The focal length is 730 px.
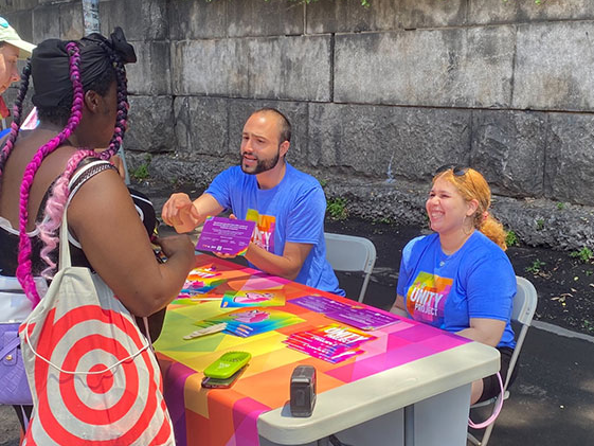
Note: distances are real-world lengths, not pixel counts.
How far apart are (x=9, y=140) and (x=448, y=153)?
4.97 metres

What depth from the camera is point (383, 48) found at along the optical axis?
22.5 feet

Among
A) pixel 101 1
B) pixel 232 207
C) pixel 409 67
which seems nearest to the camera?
pixel 232 207

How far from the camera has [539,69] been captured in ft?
19.1

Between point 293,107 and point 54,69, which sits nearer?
point 54,69

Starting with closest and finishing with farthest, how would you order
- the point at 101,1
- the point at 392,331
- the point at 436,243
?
the point at 392,331 < the point at 436,243 < the point at 101,1

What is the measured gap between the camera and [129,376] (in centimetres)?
184

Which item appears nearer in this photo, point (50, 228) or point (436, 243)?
point (50, 228)

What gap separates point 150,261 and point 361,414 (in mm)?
656

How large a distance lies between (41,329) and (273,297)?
1.19m

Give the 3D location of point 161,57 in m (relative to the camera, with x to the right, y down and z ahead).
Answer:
(-1.72, -2.10, 9.15)

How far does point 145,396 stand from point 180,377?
22cm

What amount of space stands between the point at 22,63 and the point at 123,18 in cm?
290

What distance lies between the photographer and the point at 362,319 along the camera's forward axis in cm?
256

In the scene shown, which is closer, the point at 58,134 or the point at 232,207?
the point at 58,134

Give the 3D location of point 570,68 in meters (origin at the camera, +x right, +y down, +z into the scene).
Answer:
(2.08, -1.18, 5.66)

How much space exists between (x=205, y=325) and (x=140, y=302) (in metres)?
0.66

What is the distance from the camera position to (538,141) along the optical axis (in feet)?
19.5

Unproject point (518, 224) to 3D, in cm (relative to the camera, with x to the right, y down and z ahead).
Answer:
(178, 1, 600)

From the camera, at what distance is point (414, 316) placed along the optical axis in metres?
3.05

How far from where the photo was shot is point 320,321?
2535 millimetres

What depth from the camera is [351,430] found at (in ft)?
8.10

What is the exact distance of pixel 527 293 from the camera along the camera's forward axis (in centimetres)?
293
